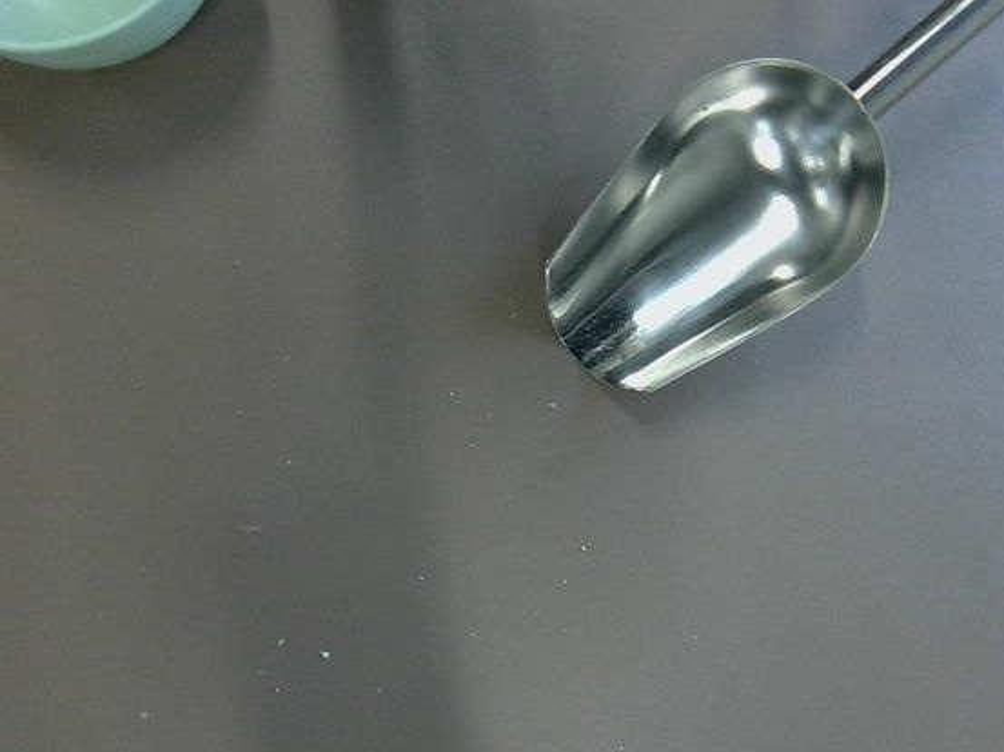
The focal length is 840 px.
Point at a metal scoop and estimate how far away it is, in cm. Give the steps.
Pixel: (748, 202)
Edge pixels: (696, 83), (867, 246)
Span in pixels = √((867 − 696)² + (246 − 83)²) = 236 px
Real span ≈ 9.5 cm
Depth = focal length × real span ÷ span in pixels = 840 × 9.5 ÷ 236 = 33.8 cm
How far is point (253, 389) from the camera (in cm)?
36.1
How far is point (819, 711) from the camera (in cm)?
36.4
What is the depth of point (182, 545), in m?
0.357
